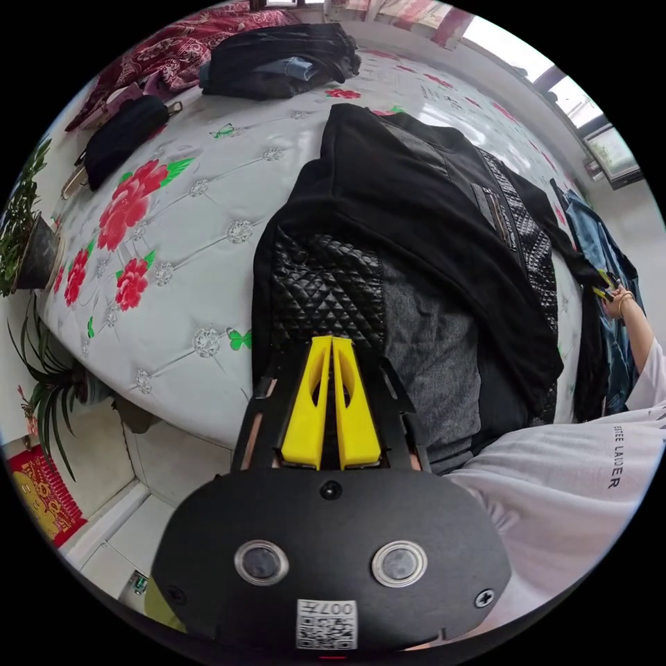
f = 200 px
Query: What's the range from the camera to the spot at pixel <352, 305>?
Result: roughly 198 millimetres
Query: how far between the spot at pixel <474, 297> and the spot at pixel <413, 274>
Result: roughly 89 millimetres
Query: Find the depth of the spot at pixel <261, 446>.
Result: roughly 61 millimetres
